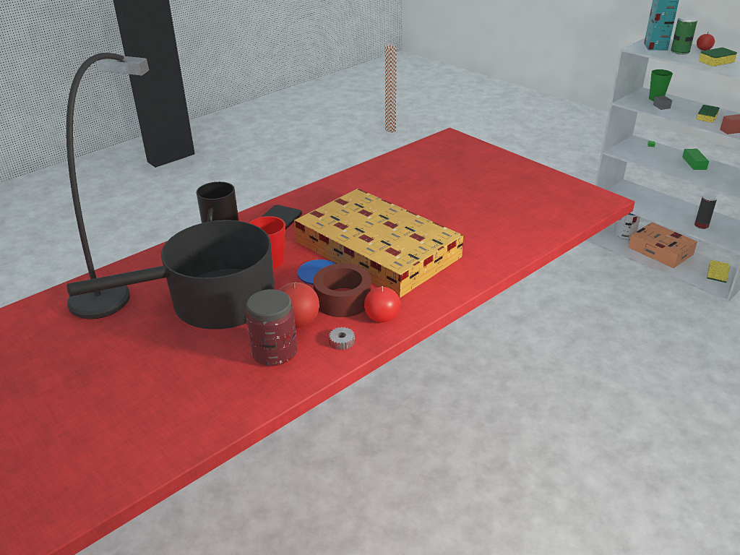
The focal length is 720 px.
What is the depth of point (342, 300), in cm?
130.9
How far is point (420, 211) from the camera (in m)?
1.65
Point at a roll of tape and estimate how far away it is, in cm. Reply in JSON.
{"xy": [342, 280], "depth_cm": 139.6}
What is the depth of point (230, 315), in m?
1.29
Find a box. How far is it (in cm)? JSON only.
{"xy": [379, 240], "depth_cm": 144.7}
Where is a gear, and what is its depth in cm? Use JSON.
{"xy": [342, 338], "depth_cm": 125.7}
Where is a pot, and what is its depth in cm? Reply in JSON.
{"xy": [205, 260], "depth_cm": 143.5}
